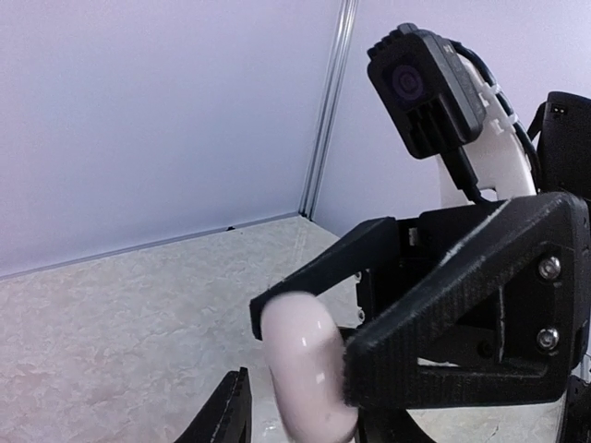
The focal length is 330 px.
Camera-to-spot at pixel x=223, y=44 range?
0.540 m
Camera-to-spot at pixel x=501, y=250 range?
0.064 m
Camera-to-spot at pixel x=79, y=313 range?
0.368 m
Camera-to-spot at pixel x=368, y=255 range?
0.135 m
